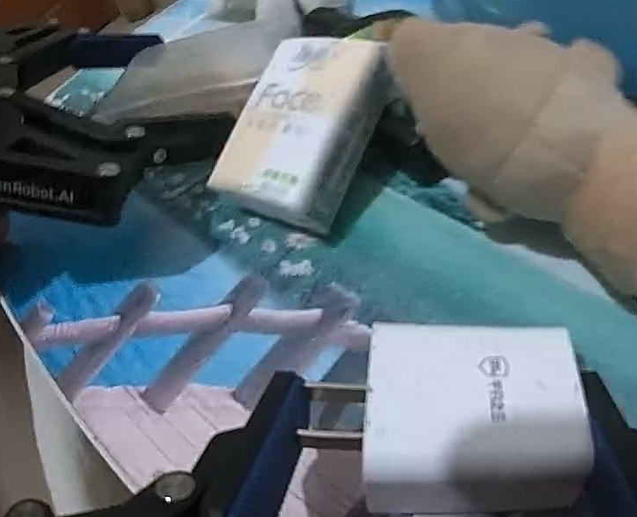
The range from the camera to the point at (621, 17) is 141 mm.
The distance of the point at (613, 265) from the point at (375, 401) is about 66 mm.
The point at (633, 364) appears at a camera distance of 123 mm.
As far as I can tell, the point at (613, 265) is 116 mm from the camera.
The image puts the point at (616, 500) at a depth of 74 mm.
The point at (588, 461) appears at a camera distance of 89 mm.
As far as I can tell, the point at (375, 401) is 104 mm from the camera.
